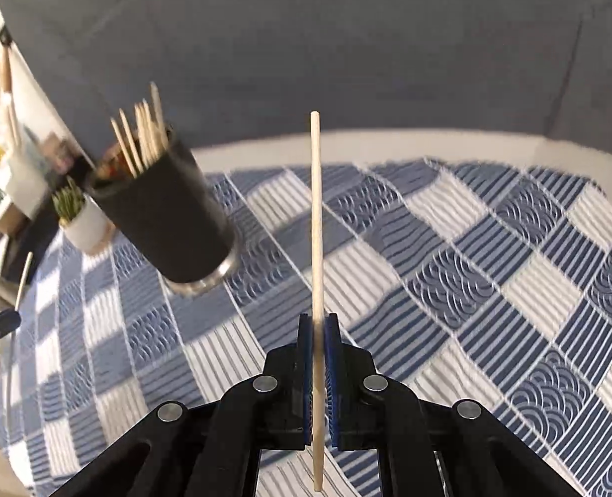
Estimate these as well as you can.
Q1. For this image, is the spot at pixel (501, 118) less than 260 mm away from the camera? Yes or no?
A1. no

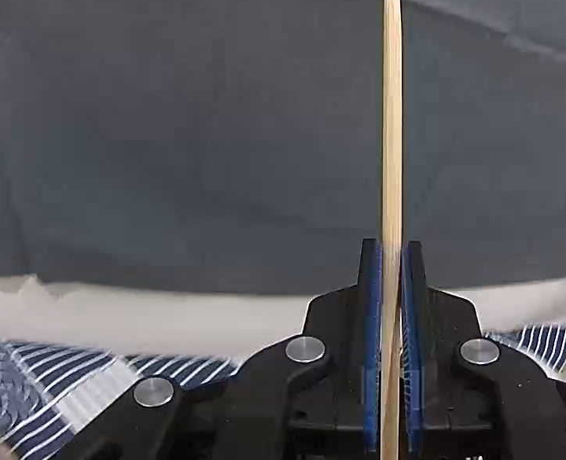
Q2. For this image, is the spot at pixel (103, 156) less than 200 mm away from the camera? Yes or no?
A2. no

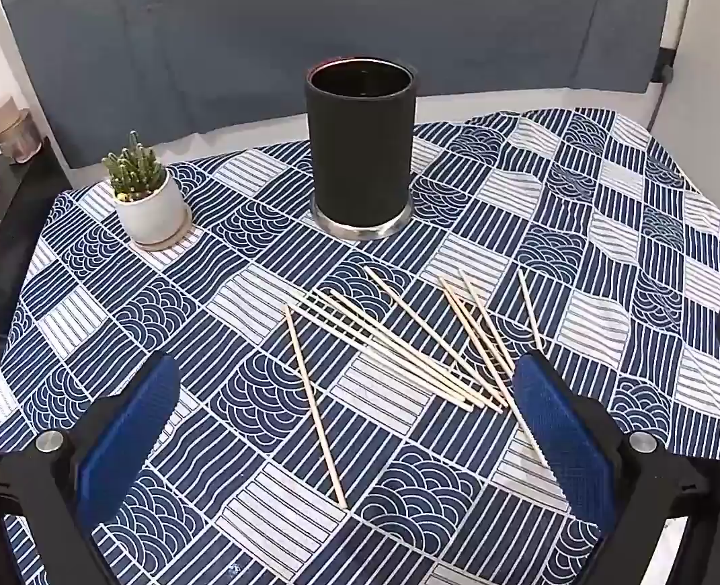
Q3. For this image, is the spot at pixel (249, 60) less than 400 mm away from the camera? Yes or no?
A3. no

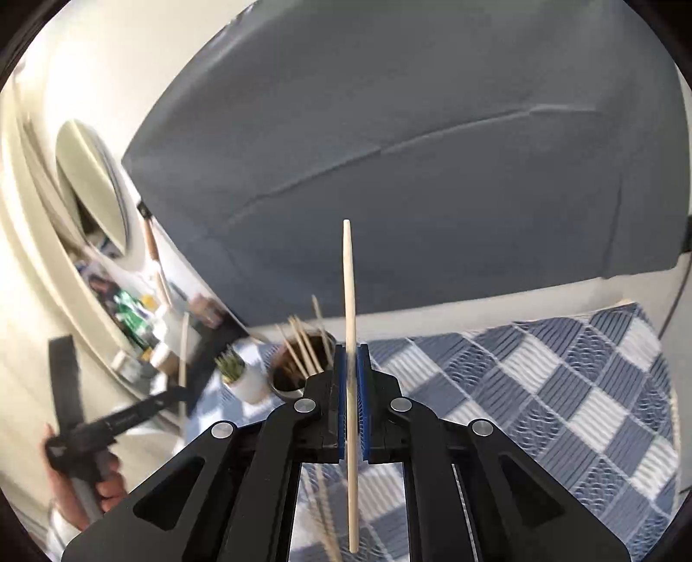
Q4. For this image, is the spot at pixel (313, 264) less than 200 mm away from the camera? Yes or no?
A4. no

